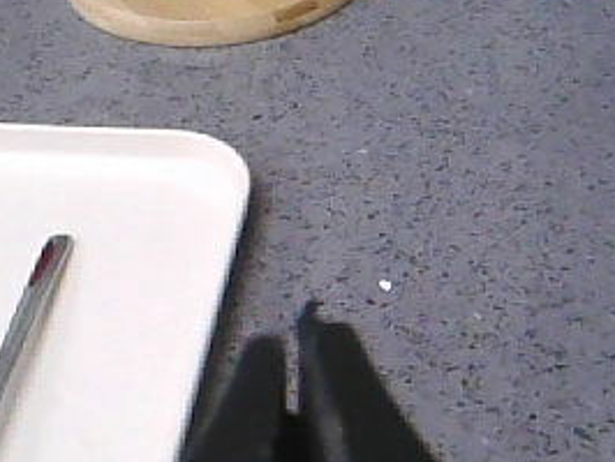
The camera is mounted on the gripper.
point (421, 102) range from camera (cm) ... 45.8
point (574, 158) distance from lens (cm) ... 42.7
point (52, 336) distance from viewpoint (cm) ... 36.9
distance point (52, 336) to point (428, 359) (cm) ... 12.0
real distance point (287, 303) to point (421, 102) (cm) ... 12.2
